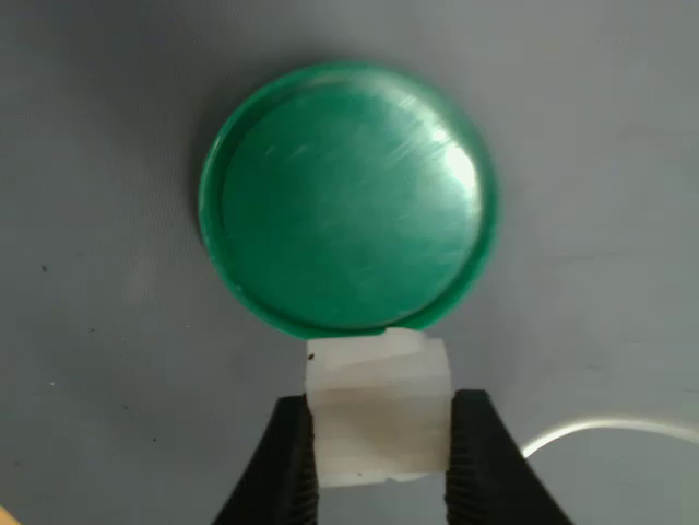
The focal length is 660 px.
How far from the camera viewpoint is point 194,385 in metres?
0.227

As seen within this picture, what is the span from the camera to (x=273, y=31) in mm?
181

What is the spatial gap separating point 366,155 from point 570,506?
158mm

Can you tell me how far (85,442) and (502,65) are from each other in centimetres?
18.6

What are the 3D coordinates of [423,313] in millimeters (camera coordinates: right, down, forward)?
(24, 16, 213)

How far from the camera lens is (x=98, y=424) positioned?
0.232 metres

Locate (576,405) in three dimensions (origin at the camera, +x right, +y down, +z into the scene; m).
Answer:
(0.079, 0.050, 0.234)

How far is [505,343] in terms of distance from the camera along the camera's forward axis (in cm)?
22.3

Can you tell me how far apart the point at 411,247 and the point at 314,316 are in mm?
39

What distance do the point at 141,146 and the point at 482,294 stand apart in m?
0.115

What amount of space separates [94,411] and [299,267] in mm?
90

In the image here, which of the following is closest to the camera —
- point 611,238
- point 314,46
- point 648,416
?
point 314,46

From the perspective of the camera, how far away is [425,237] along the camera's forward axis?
0.204 m

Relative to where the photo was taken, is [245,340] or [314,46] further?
[245,340]

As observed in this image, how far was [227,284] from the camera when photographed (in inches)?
8.17

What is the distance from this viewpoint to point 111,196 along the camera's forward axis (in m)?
0.199

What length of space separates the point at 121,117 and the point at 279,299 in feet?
0.233

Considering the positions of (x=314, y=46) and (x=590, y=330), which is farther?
(x=590, y=330)

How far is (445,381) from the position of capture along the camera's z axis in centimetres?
11.6

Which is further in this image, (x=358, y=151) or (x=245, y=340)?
(x=245, y=340)

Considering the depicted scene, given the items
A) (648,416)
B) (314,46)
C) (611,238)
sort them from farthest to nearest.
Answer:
1. (648,416)
2. (611,238)
3. (314,46)

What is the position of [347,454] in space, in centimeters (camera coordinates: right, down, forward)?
(0.0, 3.4, 11.7)

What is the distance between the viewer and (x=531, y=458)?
9.58 inches
